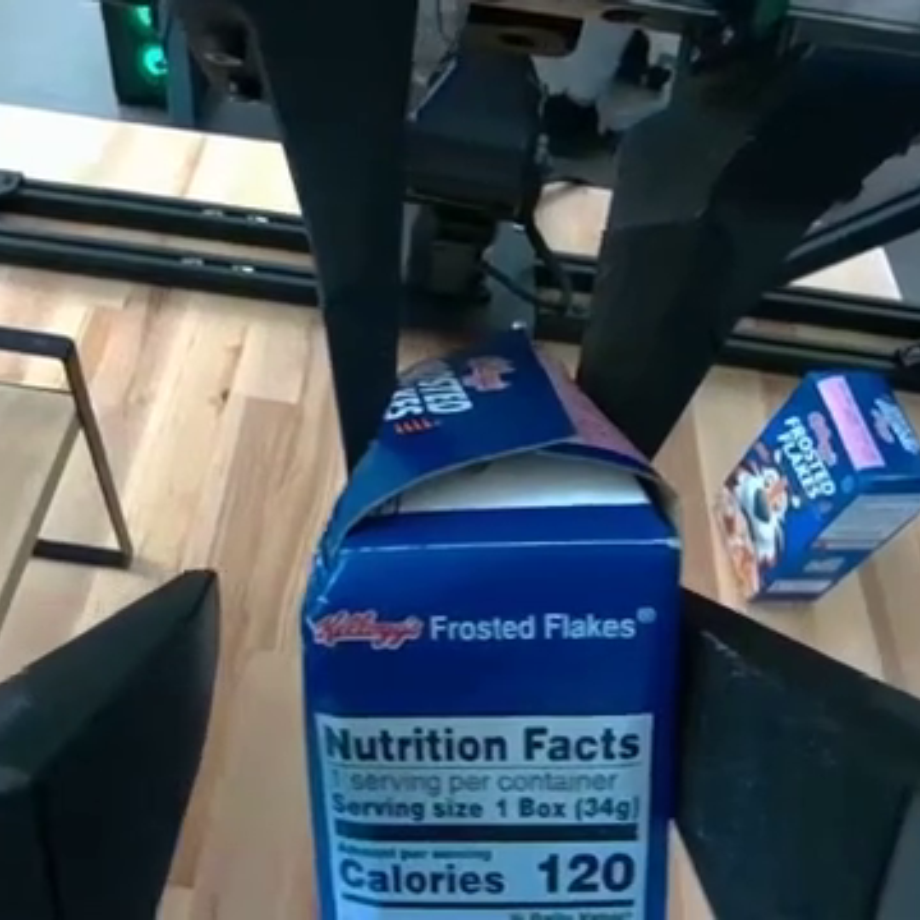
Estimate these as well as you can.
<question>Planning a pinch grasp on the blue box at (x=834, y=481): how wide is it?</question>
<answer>8.1 cm</answer>
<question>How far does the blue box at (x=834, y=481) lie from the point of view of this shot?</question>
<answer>40.1 cm</answer>
